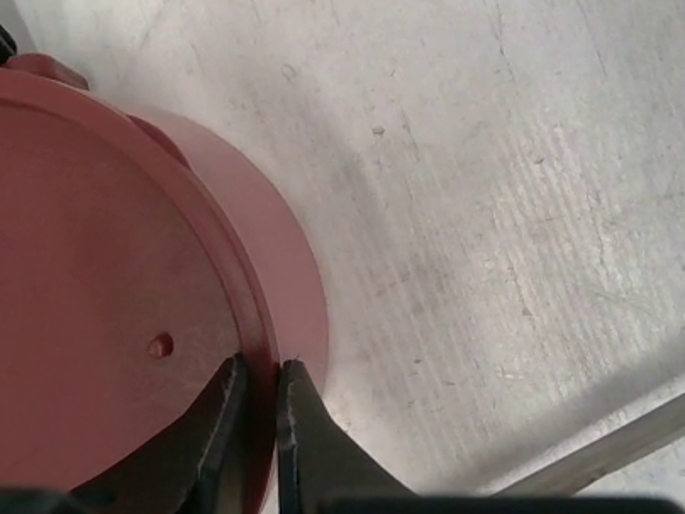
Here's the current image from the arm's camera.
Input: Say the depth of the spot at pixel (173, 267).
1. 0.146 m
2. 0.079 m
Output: 1
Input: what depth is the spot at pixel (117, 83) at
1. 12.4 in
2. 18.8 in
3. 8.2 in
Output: 3
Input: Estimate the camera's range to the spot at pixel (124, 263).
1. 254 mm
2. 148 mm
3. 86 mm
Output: 2
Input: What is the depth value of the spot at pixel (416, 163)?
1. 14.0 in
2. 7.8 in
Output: 2
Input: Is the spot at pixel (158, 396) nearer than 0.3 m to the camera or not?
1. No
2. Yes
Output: 2
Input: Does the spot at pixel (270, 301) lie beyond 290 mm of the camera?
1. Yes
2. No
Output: 2
